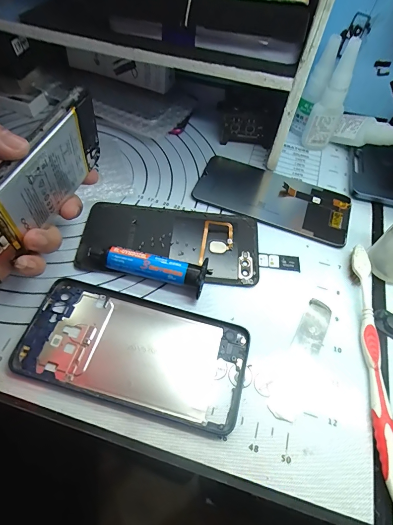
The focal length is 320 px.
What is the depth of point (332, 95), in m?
0.31
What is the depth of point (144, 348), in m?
0.23
